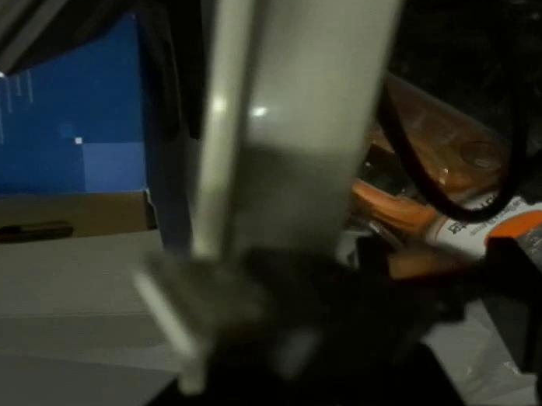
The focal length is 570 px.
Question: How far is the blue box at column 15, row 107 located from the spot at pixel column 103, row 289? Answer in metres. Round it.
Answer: 0.12 m

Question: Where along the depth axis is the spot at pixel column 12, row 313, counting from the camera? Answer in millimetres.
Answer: 338 mm

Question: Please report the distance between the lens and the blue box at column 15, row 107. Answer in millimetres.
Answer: 248 mm

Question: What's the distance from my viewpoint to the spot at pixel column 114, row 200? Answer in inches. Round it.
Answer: 10 in

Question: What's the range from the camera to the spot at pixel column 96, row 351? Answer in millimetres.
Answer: 340 mm

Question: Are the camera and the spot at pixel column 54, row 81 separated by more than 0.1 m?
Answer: yes

